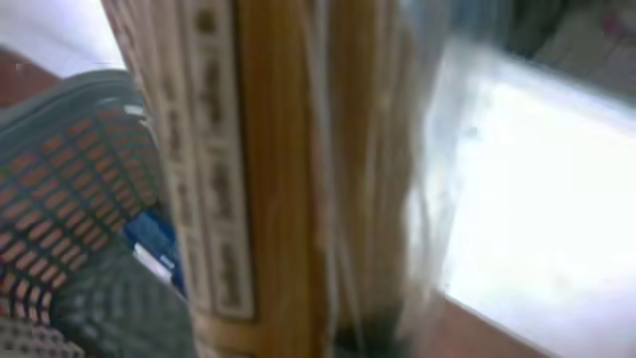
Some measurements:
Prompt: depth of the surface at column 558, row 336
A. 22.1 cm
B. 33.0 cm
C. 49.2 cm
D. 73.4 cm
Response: C.

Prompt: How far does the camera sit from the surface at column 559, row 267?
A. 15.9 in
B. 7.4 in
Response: A.

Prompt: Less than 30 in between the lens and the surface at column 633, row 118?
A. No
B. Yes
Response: B.

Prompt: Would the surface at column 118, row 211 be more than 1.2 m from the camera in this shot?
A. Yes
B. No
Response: B.

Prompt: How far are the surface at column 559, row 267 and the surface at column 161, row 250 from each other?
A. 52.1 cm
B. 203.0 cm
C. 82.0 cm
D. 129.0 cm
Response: A.

